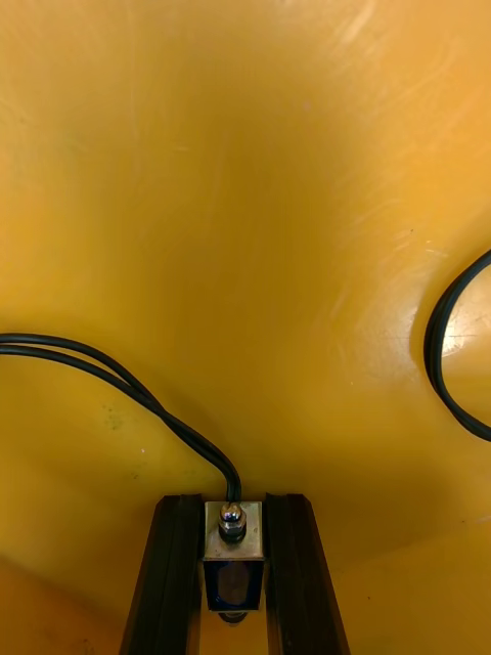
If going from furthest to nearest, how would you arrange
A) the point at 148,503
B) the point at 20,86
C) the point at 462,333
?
the point at 148,503 → the point at 462,333 → the point at 20,86

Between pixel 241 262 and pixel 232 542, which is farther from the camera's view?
pixel 232 542

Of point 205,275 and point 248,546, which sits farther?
point 248,546

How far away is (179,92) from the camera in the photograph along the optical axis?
0.175 ft

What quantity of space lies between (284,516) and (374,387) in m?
0.036

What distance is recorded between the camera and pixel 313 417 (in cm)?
8.5

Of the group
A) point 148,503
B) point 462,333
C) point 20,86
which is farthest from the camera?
point 148,503

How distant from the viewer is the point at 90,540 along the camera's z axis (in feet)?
0.347

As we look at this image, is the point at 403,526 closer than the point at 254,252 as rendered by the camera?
No

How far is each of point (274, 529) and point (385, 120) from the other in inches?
3.15

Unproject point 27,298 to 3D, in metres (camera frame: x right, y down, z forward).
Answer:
(-0.036, -0.003, 0.068)

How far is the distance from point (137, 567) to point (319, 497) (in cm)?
5.7

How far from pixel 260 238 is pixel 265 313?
1.4 centimetres

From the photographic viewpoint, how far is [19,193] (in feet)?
0.194

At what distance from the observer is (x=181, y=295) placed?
6.9 centimetres

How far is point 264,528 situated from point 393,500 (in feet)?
0.115

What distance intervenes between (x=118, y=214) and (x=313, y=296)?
3.5 cm

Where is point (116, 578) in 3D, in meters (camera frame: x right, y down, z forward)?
(-0.035, 0.076, 0.116)

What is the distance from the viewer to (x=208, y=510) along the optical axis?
9.4 centimetres

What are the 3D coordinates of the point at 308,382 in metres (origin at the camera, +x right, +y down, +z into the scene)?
(0.014, 0.013, 0.080)

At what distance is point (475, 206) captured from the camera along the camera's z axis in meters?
0.063

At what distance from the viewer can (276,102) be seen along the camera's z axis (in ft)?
0.179

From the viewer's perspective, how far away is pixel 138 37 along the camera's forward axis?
0.164 feet
